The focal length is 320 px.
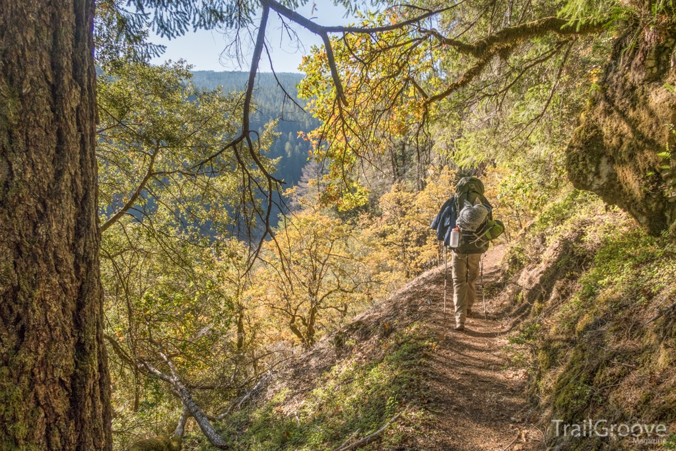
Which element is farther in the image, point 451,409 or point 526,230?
point 526,230

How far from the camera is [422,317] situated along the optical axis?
18.4 ft

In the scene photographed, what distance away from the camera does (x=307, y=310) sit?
10.8 metres

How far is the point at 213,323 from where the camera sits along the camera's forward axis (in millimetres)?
7113

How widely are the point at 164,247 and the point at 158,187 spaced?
1581mm

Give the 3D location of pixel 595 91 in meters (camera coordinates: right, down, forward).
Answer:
(2.94, -1.53, 3.70)

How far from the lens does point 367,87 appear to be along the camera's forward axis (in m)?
3.37

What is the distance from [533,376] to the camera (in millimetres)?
3578

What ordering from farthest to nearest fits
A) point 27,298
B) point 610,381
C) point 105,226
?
point 105,226 → point 610,381 → point 27,298

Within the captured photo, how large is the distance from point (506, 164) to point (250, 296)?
8476mm

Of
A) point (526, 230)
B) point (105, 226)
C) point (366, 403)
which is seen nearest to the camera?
point (366, 403)

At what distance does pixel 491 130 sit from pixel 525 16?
171 cm

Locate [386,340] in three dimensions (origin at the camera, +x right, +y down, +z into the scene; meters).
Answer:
(0.83, 1.96, 5.51)

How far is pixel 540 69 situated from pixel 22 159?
6709 millimetres

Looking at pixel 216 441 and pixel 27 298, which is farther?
pixel 216 441

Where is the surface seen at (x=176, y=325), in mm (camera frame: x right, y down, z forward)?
(-3247, 2018, 6512)

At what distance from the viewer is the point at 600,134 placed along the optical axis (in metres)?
3.54

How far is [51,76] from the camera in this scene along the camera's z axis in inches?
55.7

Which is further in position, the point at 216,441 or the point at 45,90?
the point at 216,441

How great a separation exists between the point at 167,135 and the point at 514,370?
6.12 metres

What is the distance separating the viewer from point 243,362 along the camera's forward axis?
9.74 meters

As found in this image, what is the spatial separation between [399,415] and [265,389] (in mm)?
5303

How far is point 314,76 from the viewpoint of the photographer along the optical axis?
13.4 feet
